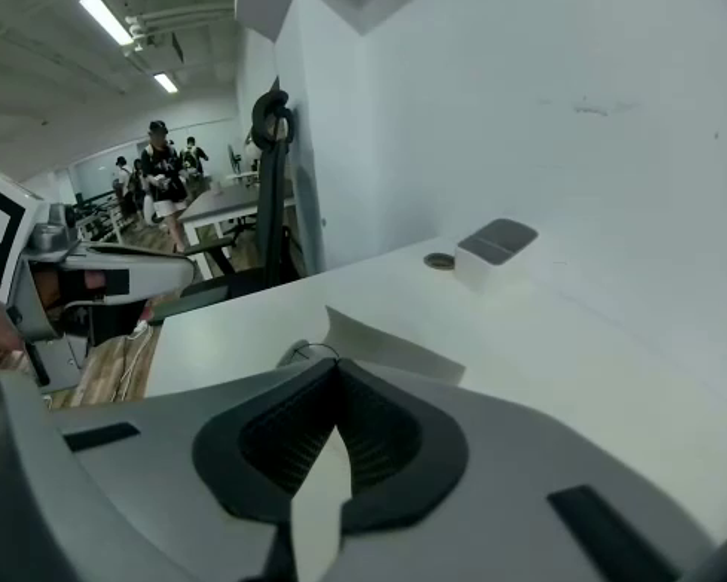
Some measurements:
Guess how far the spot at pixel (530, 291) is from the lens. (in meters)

approximately 0.34 meters

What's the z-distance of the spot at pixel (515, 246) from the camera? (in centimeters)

approximately 31 centimeters

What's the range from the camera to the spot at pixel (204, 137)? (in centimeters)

approximately 306 centimeters

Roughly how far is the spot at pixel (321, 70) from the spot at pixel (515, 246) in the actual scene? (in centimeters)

approximately 64 centimeters

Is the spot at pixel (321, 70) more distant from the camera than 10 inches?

yes

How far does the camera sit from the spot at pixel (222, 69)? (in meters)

approximately 2.44 meters

